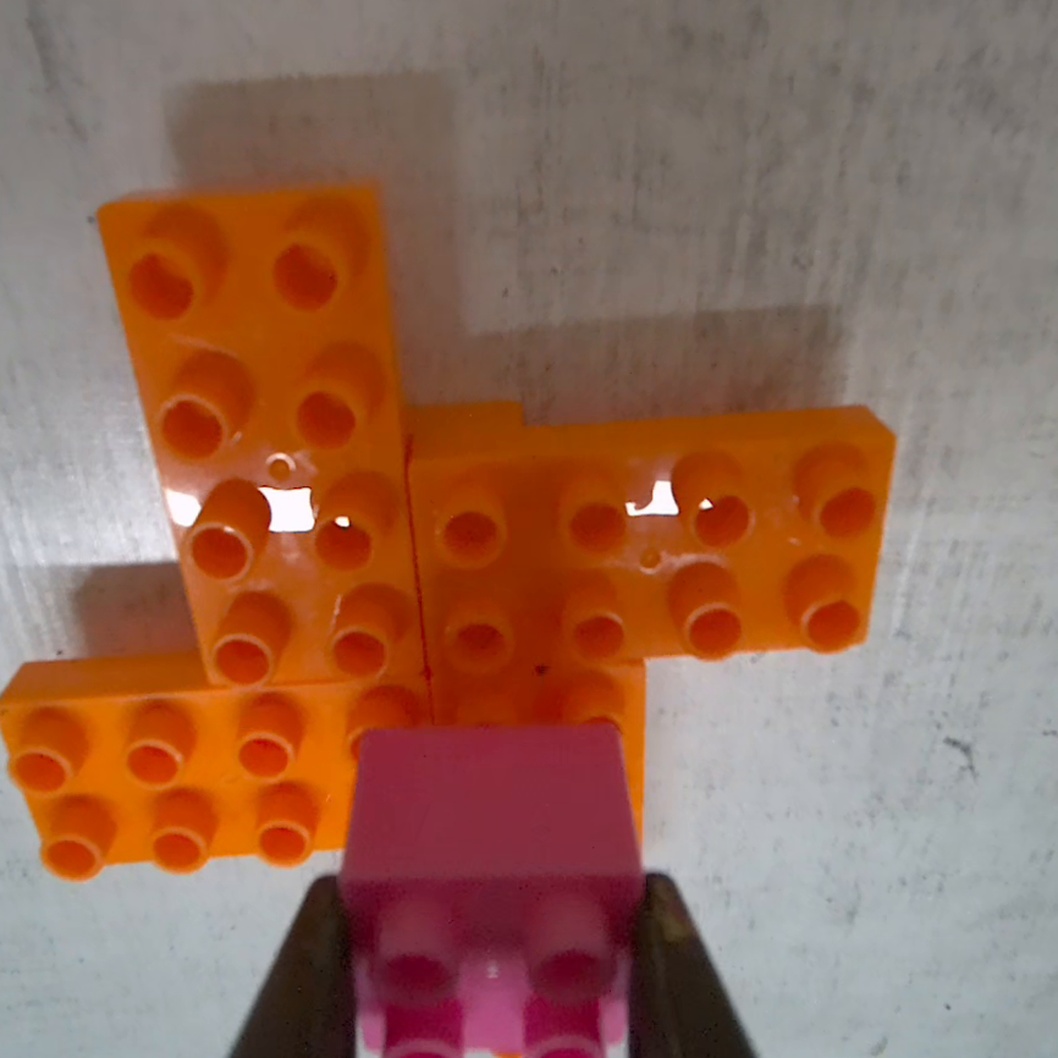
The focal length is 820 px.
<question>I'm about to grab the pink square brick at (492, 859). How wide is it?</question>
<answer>33 millimeters.</answer>
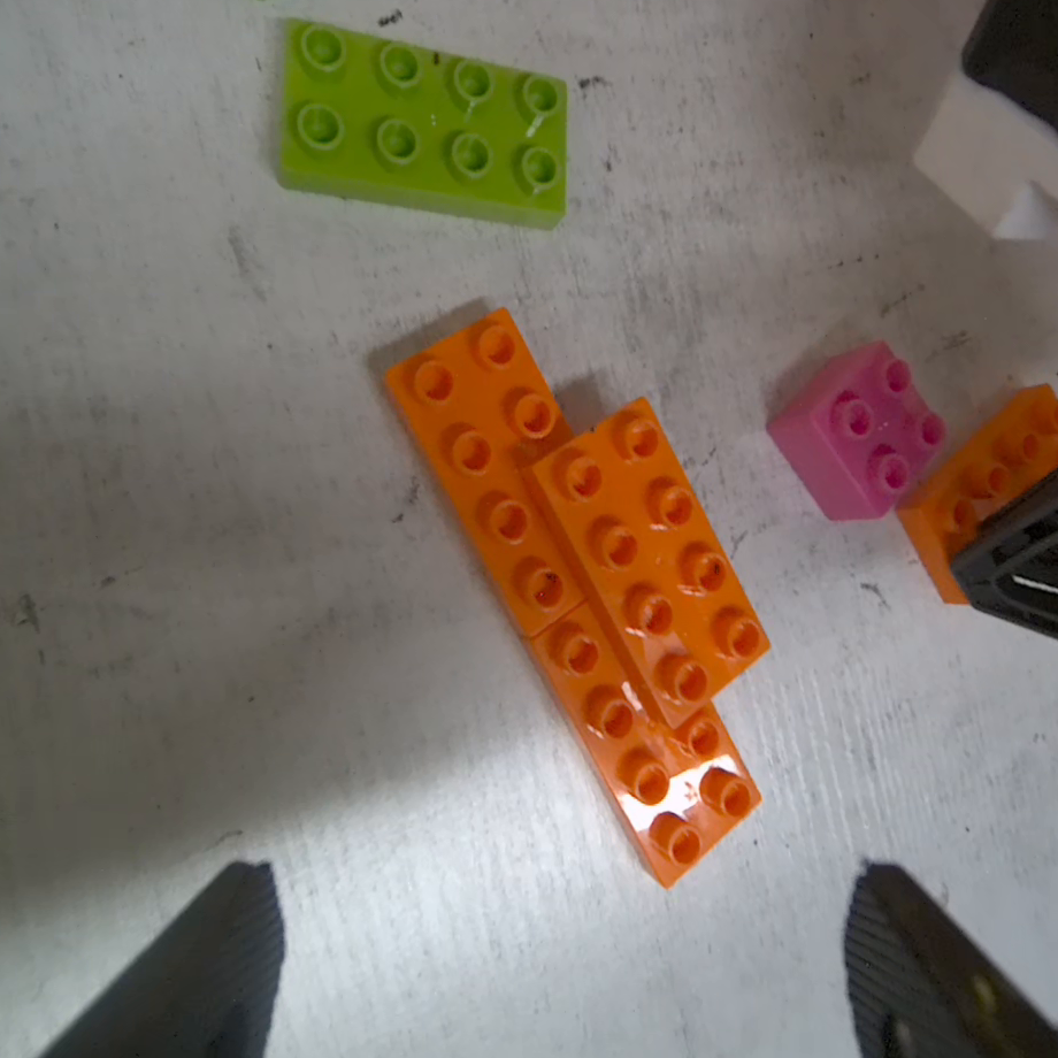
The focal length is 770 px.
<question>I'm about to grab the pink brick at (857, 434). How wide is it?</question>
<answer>36 millimeters.</answer>
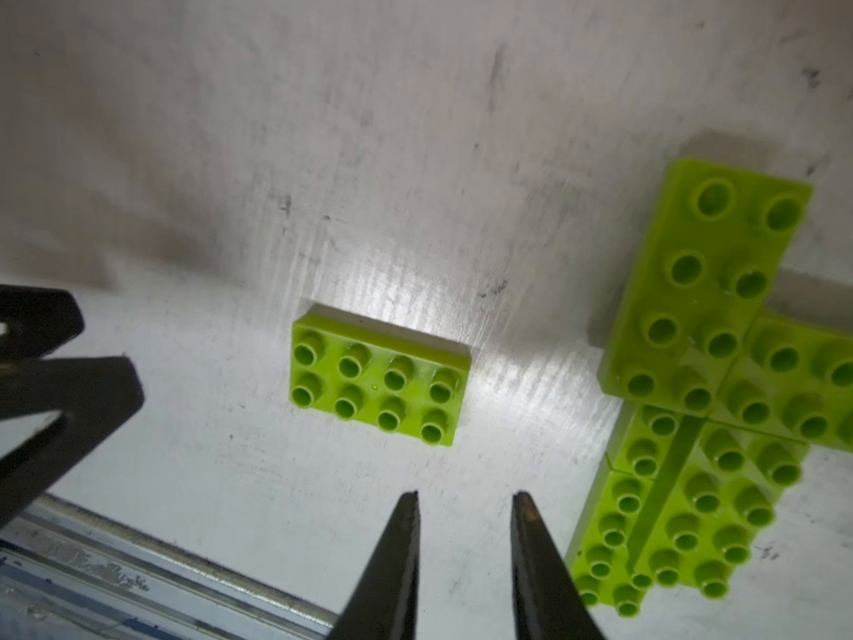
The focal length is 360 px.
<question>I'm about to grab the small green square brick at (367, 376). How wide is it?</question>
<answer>34 millimeters.</answer>
